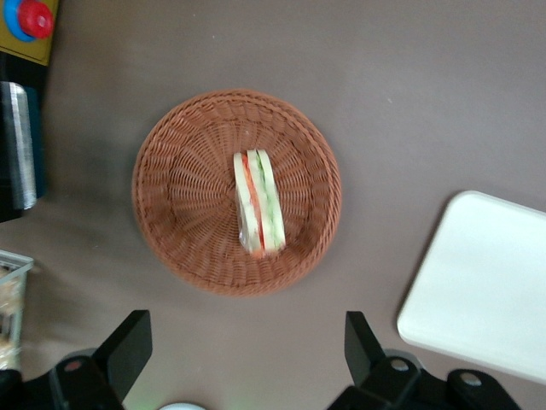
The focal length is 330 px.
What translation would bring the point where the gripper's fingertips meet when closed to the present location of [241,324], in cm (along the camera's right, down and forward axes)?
(-4.7, 14.4, 40.4)

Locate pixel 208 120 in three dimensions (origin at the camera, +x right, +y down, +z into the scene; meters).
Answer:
(-0.096, -0.127, 0.474)

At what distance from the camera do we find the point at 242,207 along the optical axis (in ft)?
1.43

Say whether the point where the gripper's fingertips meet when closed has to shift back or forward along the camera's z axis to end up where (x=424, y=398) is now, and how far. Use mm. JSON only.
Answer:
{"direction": "back", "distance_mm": 67}

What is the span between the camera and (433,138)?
1.594ft

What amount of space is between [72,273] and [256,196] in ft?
1.19

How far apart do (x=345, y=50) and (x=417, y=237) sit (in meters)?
0.30

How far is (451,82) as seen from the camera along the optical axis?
1.534ft

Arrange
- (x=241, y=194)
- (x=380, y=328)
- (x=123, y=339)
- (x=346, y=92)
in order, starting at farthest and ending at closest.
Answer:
1. (x=380, y=328)
2. (x=346, y=92)
3. (x=241, y=194)
4. (x=123, y=339)

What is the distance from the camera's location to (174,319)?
1.871ft

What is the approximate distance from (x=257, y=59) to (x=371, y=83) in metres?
0.17

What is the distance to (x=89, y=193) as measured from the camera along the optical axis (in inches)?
20.65

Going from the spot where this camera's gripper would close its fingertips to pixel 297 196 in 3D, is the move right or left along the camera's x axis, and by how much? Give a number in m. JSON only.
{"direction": "right", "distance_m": 0.045}

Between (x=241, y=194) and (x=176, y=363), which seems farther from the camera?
(x=176, y=363)

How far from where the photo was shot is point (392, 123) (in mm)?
483

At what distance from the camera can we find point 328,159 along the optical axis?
44.4 centimetres

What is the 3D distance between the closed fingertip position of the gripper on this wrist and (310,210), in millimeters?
345

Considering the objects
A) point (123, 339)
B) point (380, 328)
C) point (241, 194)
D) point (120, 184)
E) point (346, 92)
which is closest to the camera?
point (123, 339)

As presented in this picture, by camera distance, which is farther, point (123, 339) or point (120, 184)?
point (120, 184)

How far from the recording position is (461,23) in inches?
17.75

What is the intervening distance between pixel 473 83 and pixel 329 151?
0.23 m

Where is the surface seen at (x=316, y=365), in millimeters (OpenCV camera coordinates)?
(72, 273, 579)

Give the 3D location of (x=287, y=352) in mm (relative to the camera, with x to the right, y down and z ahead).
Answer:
(22, 249, 576)

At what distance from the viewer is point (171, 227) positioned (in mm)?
513

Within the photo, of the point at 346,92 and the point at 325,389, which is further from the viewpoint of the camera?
the point at 325,389

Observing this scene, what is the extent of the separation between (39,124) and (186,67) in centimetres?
22.1

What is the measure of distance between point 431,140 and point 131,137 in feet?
1.47
